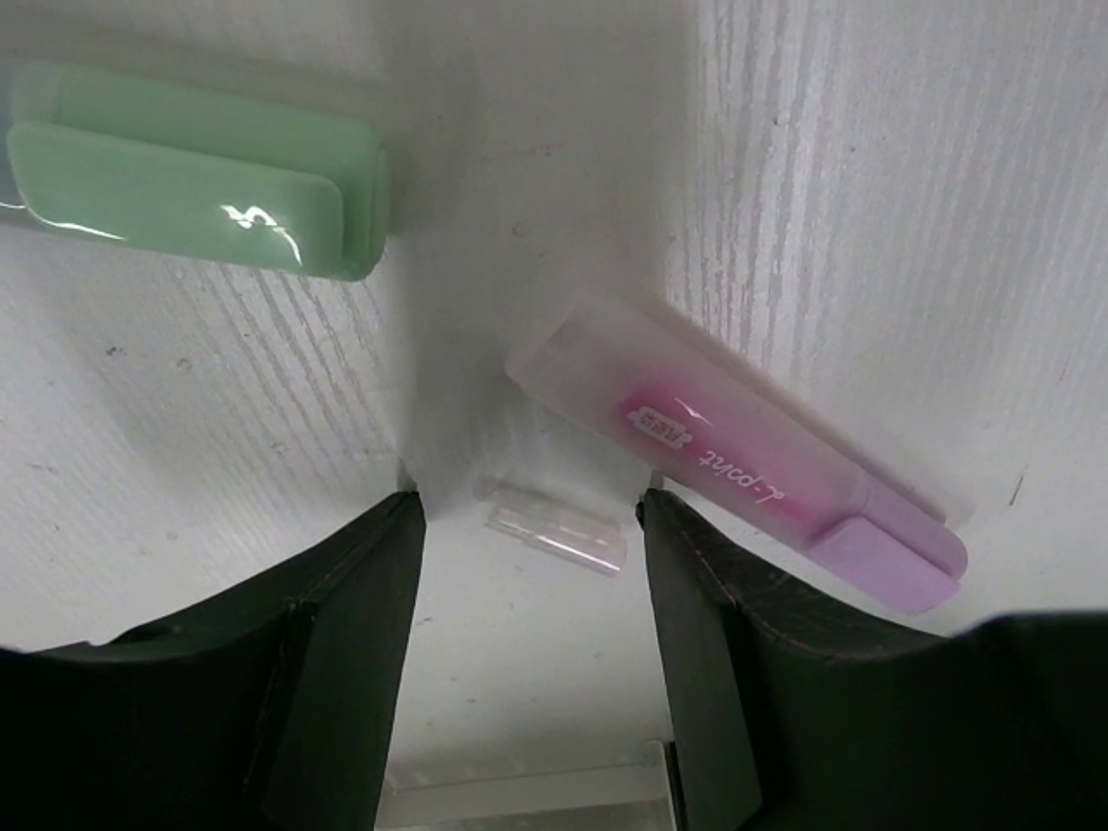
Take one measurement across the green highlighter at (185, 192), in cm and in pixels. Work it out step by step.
True span ≈ 2.2 cm
Edge pixels: (174, 253), (205, 91)
Span in pixels = √((205 − 174)² + (253 − 91)²) = 165 px
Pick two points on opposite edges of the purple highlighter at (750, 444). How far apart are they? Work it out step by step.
True span ≈ 2.3 cm
Edge pixels: (716, 503), (774, 405)
Span in pixels = √((774 − 716)² + (503 − 405)²) = 114 px
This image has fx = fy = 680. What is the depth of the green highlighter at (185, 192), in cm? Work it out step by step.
Depth = focal length × true span / span in pixels = 680 × 2.2 / 165 = 9.1 cm
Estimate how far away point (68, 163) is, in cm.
8.4
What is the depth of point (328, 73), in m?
0.09
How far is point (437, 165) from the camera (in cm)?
10.2
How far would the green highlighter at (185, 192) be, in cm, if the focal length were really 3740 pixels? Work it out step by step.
Depth = focal length × true span / span in pixels = 3740 × 2.2 / 165 = 49.9 cm
